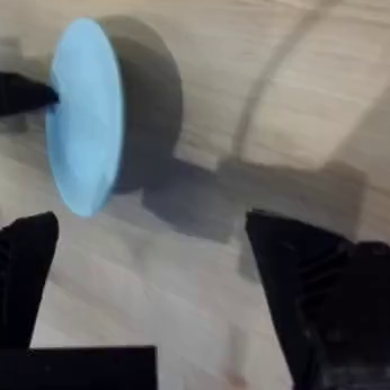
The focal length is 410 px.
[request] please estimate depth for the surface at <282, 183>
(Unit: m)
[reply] 0.230 m.
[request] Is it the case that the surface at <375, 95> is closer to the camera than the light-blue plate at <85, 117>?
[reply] Yes.
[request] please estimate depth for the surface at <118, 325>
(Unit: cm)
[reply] 31.2 cm.
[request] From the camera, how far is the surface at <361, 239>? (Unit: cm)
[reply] 21.9 cm.
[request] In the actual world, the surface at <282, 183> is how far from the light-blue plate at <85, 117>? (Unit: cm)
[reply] 11.9 cm.
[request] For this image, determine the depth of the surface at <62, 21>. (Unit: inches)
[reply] 10.3 in.
